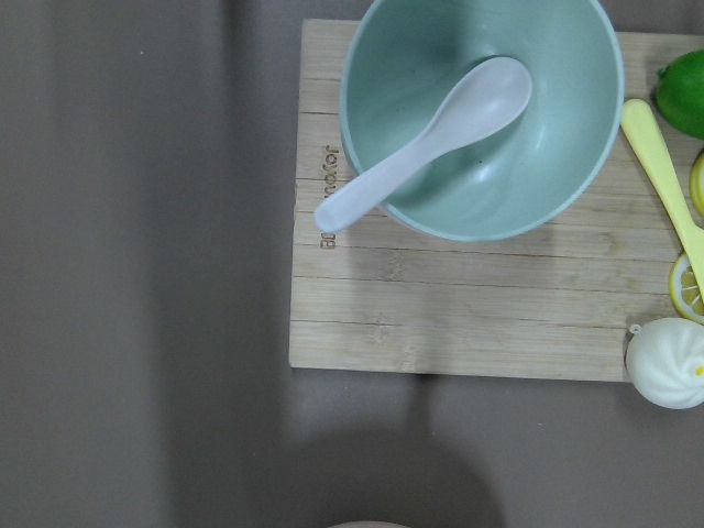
Check whether the distance from the camera to the spot at pixel <267, 336> is below 90 cm.
=> Yes
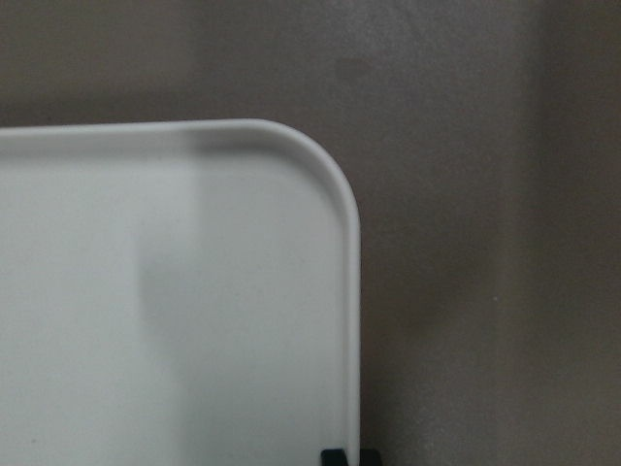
Check whether the distance from the camera to the spot at pixel <421, 301> is below 30 cm.
=> Yes
